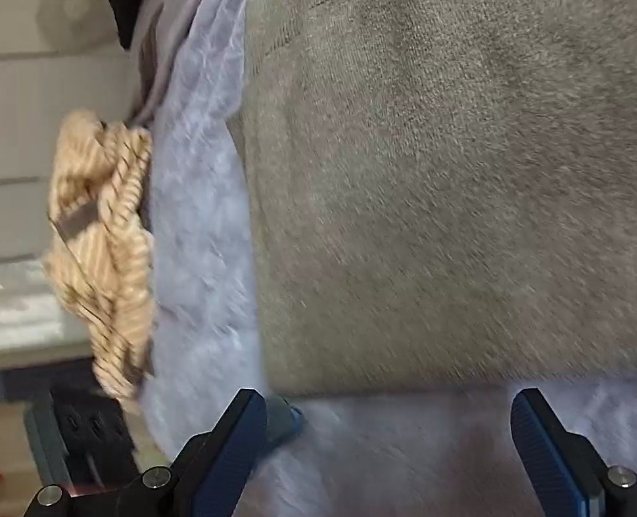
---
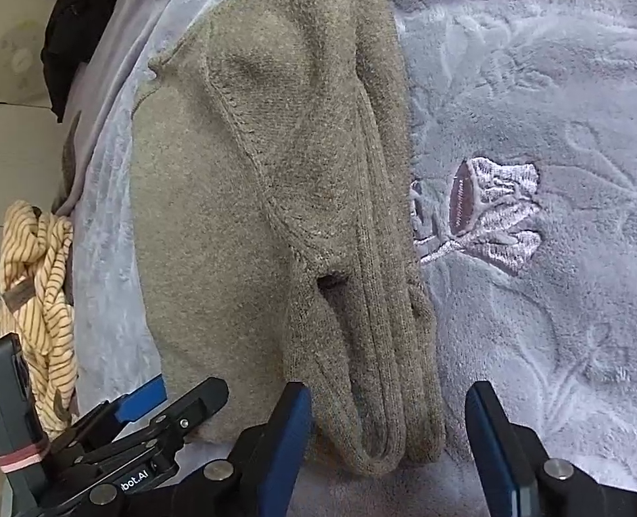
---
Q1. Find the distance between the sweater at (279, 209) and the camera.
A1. The sweater at (279, 209) appears at a camera distance of 15.4 centimetres.

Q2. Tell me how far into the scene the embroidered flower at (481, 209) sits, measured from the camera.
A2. The embroidered flower at (481, 209) lies at roughly 14.2 centimetres from the camera.

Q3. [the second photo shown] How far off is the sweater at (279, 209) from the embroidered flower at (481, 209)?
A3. The direct distance between the embroidered flower at (481, 209) and the sweater at (279, 209) works out to 7.6 centimetres.

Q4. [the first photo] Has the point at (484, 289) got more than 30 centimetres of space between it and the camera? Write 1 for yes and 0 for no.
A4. 0

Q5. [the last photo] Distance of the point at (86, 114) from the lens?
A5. The scene depth at the point at (86, 114) is 72.3 centimetres.

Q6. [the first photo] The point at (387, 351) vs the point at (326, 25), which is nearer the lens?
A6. Out of the point at (387, 351) and the point at (326, 25), closest to the camera is the point at (387, 351).

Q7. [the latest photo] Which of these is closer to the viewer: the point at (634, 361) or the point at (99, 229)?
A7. Checking the point at (634, 361) against the point at (99, 229), the one with less depth is the point at (634, 361).

